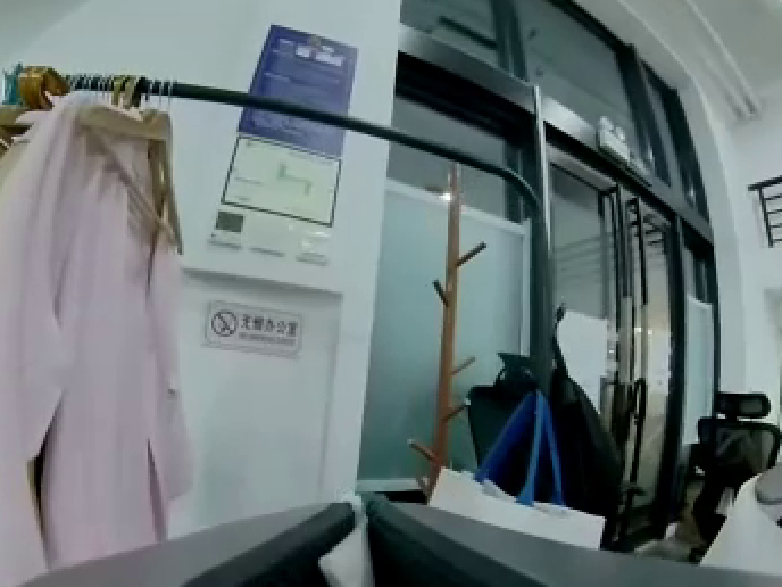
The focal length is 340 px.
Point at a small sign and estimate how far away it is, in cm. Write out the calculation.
Location: (255, 331)
Endpoints: (207, 323), (302, 335)
Size in the image = sqrt((302 - 207)^2 + (335 - 323)^2) = 96 px
Real size ≈ 24.4 cm
Distance = focal length * real size / size in the image = 340 * 24.4 / 96 = 86.4 cm
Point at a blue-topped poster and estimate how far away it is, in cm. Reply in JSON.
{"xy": [287, 137], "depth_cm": 87.8}
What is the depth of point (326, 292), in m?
0.901
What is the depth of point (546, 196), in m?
1.545
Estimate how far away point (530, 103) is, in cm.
159.0
